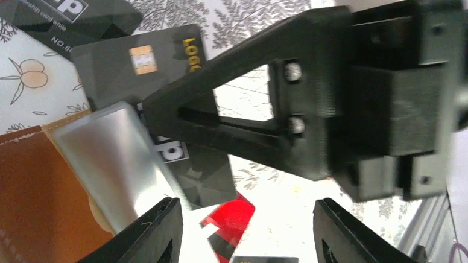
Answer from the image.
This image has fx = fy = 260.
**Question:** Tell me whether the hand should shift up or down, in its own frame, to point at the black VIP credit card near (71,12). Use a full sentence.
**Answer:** For pointing at the black VIP credit card near (71,12), the required vertical shift in the gripper frame is up.

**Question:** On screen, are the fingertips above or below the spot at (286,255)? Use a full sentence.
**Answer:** The fingertips appear above the spot at (286,255) in the picture.

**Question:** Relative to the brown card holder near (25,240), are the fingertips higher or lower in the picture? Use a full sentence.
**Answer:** The fingertips are higher in the picture.

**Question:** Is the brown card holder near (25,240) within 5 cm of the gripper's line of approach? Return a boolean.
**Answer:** false

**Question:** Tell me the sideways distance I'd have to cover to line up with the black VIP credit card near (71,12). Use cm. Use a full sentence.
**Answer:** The left-right offset of the black VIP credit card near (71,12) with respect to the end effector is 10.2 cm left.

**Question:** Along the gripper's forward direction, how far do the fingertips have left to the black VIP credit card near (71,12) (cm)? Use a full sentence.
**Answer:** In the gripper's forward direction, the gap from the tips to the black VIP credit card near (71,12) measures 8.6 cm.

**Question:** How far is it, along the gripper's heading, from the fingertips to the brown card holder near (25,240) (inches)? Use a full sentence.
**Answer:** Looking down the gripper's axis, the fingertips are behind the brown card holder near (25,240) by 0.5 in.

